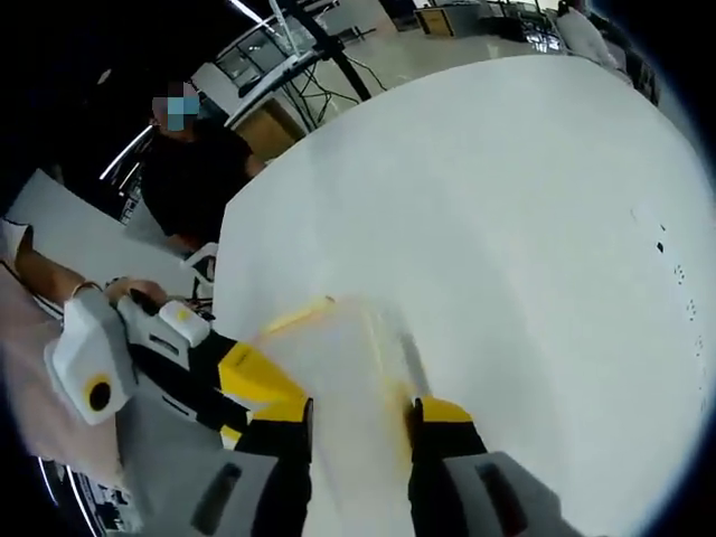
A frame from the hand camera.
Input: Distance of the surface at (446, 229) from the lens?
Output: Estimated at 19.8 cm.
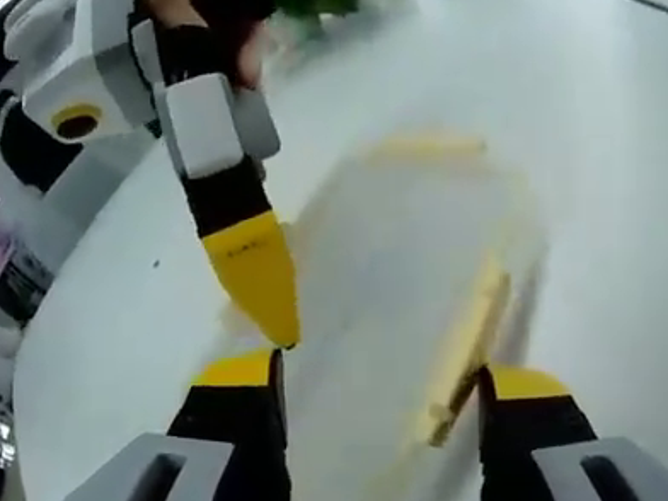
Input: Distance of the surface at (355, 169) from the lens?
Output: Estimated at 30.6 cm.
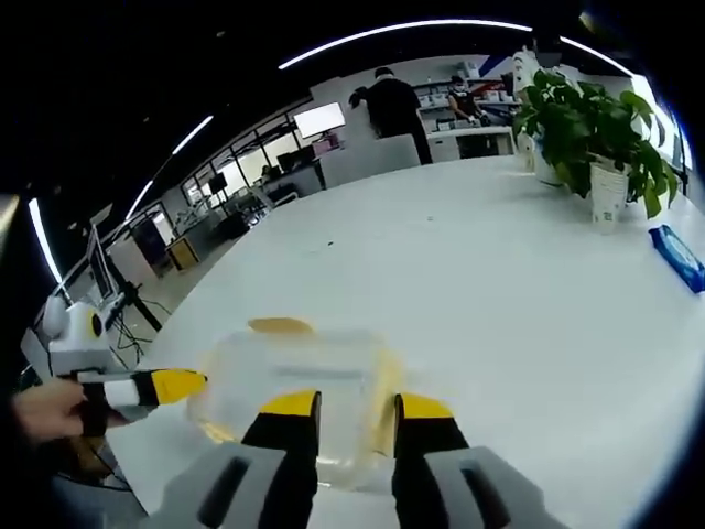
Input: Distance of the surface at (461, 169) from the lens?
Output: Estimated at 68.5 cm.
